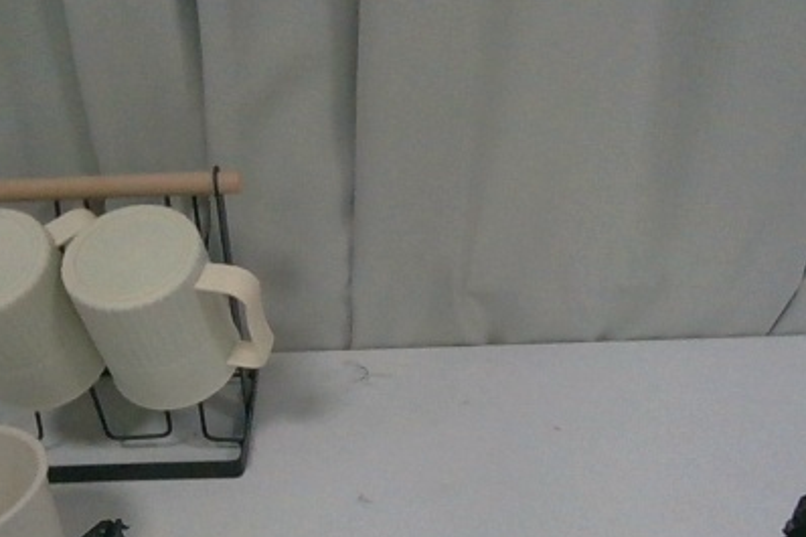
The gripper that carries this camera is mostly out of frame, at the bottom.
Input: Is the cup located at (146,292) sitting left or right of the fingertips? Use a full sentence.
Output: To bring the tool in line with the cup located at (146,292), nudge it left.
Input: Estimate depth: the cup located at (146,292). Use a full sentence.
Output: The camera is separated from the cup located at (146,292) by 40.8cm.
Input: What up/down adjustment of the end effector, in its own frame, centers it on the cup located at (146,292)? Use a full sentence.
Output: In the gripper's own frame, the vertical correction needed to align with the cup located at (146,292) is 11.2cm down.
